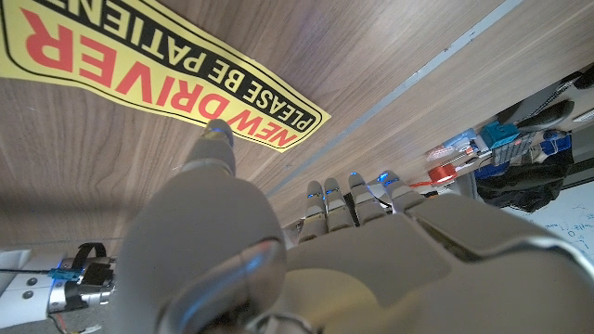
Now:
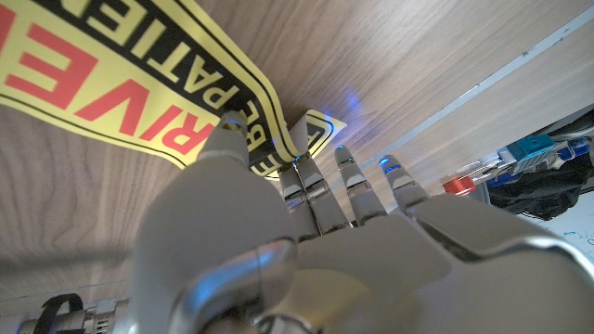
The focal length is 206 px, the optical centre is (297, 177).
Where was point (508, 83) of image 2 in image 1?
[442, 72]
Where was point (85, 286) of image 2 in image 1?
[108, 238]
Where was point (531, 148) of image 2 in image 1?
[499, 137]
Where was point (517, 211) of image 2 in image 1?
[503, 202]
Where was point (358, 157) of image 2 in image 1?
[331, 129]
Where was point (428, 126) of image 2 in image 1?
[385, 105]
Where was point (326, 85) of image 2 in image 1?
[297, 67]
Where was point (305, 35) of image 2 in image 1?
[279, 33]
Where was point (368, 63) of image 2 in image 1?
[325, 52]
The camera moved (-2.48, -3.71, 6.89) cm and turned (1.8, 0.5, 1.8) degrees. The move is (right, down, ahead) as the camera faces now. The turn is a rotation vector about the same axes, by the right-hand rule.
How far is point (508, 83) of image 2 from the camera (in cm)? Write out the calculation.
Match in image 1: (442, 72)
Lens distortion: small, but non-square pixels can throw off triangulation
Depth by eye ~ 20.0 cm
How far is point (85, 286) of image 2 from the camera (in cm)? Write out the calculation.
Match in image 1: (108, 238)
Lens distortion: small, but non-square pixels can throw off triangulation
Depth by eye ~ 41.2 cm
